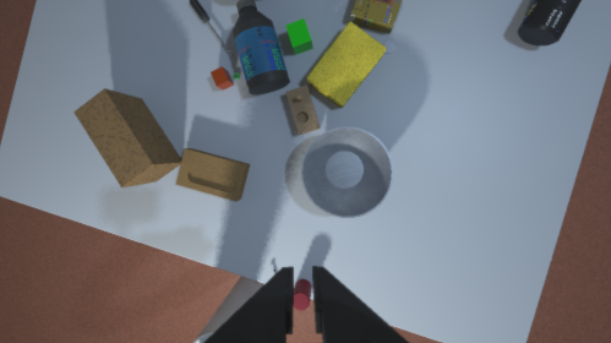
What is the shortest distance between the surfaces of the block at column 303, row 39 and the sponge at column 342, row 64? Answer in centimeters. 2.7 cm.
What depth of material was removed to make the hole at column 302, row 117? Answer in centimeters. 0.9 cm.
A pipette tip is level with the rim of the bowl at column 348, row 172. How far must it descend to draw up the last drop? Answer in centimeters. 5.9 cm.
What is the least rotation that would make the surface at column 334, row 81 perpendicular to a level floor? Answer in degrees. 90°.
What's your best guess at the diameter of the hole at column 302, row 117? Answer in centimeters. 1.8 cm.
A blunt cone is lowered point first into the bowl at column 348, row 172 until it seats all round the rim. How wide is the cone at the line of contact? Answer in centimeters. 12.5 cm.
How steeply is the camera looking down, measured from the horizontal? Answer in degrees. 84°.
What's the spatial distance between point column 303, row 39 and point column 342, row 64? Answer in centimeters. 7.1 cm.
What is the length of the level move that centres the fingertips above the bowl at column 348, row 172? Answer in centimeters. 4.5 cm.
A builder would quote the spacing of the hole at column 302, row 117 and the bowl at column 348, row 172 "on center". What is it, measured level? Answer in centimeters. 10.6 cm.
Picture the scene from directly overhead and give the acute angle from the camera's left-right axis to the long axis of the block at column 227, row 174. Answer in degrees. 15°.
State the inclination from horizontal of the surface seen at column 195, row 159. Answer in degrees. 1°.
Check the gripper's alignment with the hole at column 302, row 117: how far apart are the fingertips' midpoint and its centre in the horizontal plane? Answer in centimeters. 11.5 cm.
